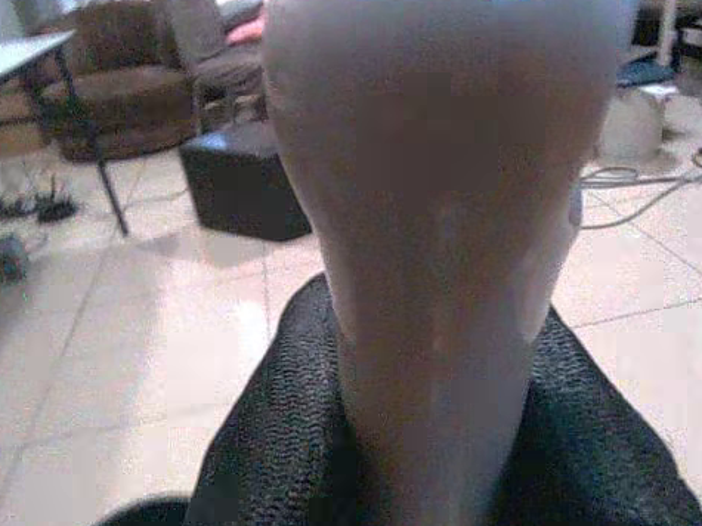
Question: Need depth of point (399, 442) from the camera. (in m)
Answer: 0.06 m.

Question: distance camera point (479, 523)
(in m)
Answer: 0.07 m.

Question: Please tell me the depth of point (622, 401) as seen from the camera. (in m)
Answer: 0.07 m.

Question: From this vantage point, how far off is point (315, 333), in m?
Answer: 0.07 m.

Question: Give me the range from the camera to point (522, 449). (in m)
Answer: 0.06 m.

